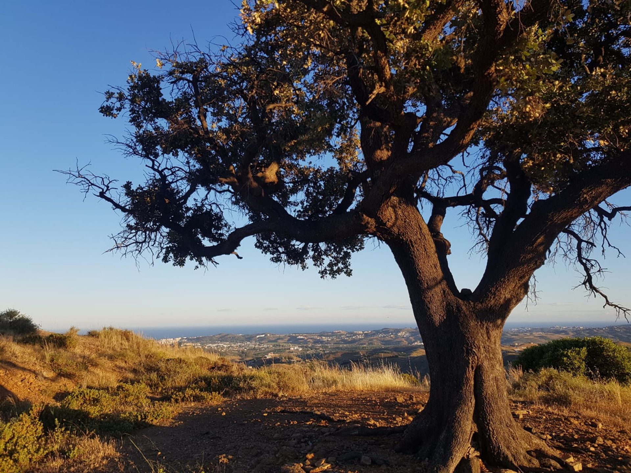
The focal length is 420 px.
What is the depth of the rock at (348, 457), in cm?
541.4
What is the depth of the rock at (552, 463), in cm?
516.0
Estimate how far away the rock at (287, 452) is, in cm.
569.1
